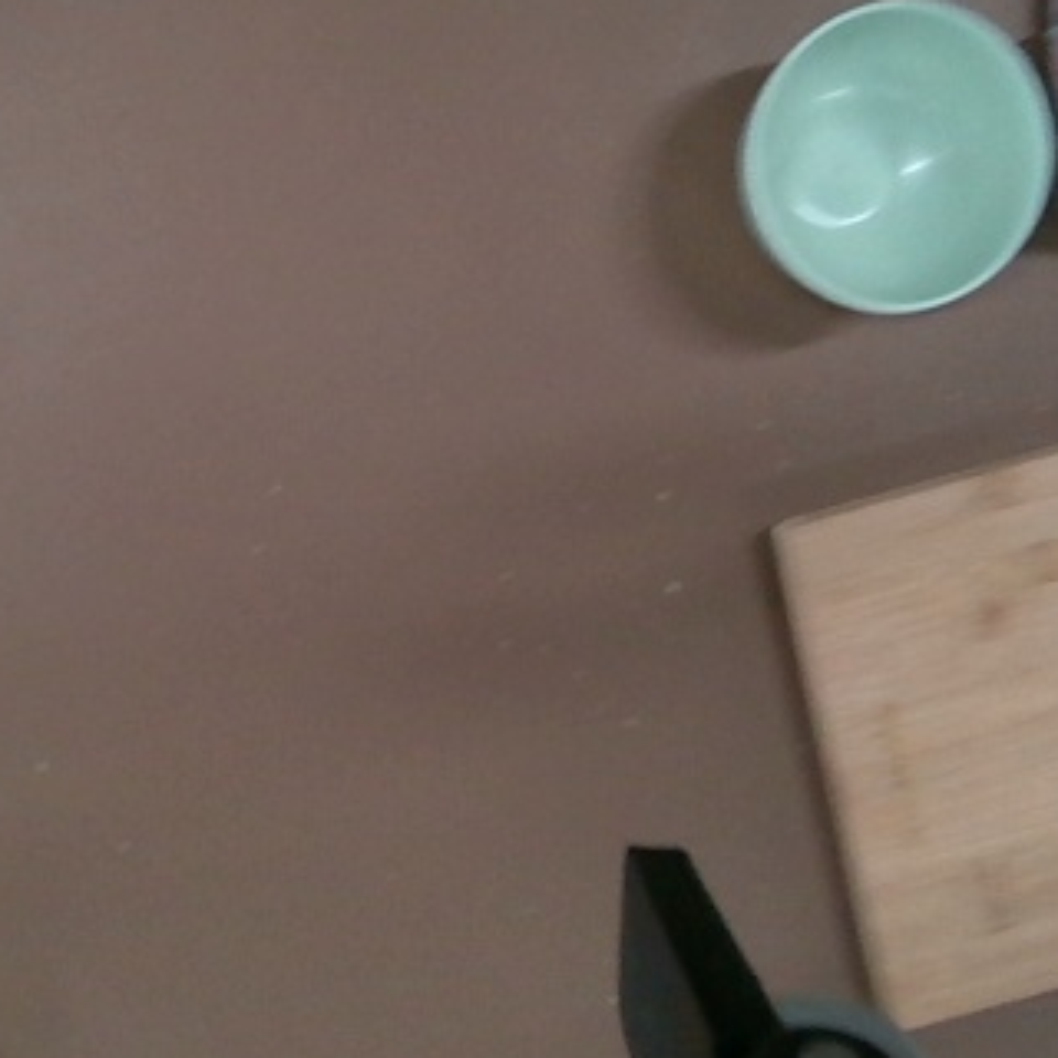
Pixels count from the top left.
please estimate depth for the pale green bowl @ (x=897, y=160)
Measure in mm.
532 mm
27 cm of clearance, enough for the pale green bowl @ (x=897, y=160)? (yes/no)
yes
